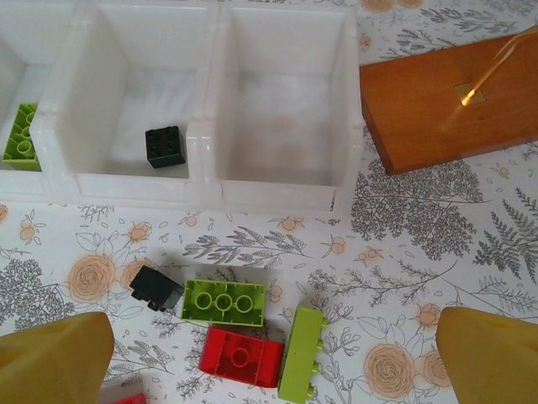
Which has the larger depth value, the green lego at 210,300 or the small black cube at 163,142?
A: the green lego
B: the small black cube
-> B: the small black cube
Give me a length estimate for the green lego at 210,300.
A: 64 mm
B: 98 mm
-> A: 64 mm
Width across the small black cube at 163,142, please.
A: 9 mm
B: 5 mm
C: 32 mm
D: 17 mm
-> C: 32 mm
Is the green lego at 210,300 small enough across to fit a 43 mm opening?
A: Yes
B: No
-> A: Yes
